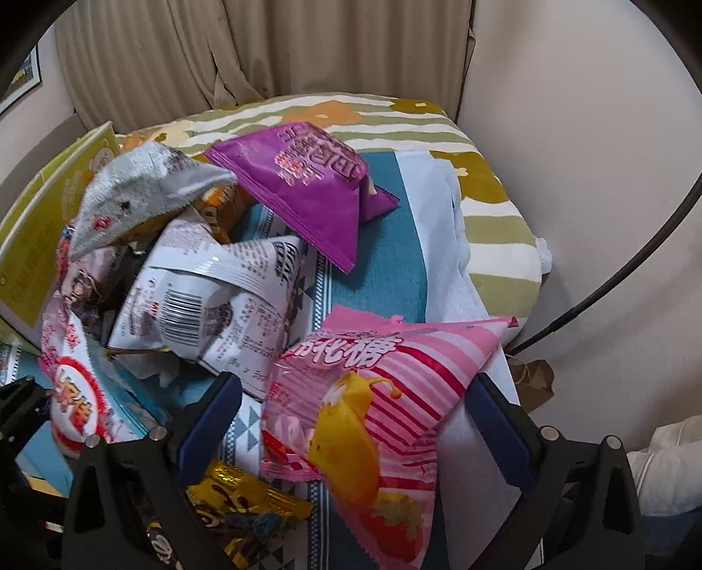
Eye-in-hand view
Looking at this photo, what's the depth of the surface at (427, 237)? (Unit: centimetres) About 21.3 centimetres from the camera.
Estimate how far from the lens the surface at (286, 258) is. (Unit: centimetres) The surface at (286, 258) sits about 15.4 centimetres away.
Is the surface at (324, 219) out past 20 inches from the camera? No
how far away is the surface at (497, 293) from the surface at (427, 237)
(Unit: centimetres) The distance is about 29.1 centimetres.
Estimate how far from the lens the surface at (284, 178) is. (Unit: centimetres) 16.1 centimetres from the camera.
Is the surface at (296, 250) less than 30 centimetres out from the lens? Yes
